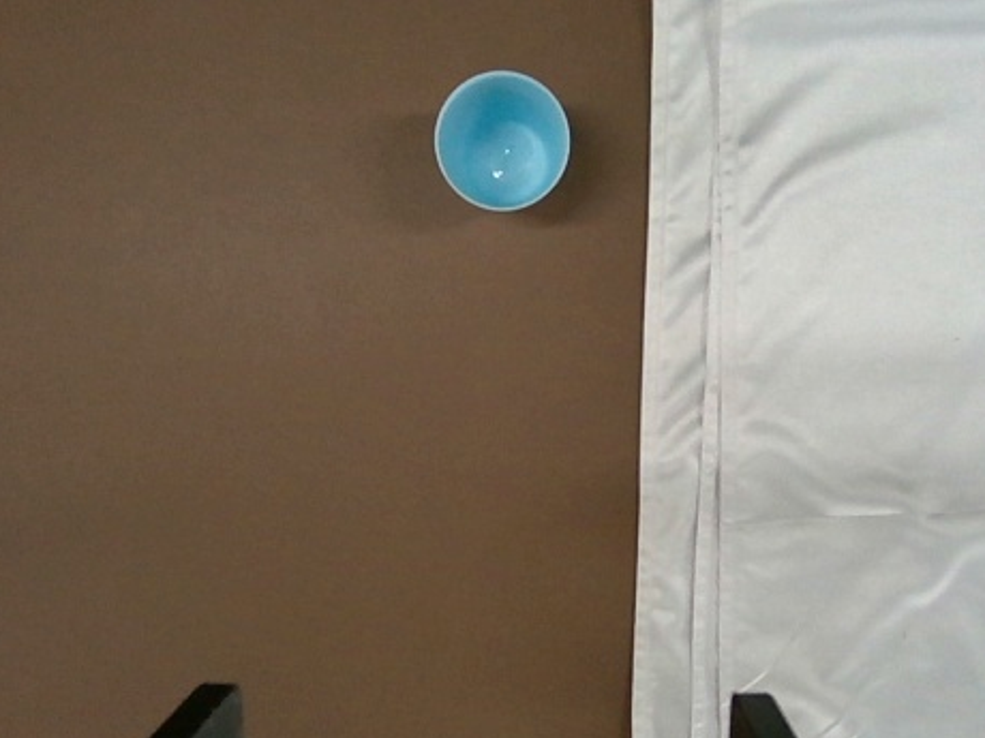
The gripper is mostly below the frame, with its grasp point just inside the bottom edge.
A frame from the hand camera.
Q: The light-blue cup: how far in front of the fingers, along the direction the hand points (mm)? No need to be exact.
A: 389mm
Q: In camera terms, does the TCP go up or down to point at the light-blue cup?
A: Up
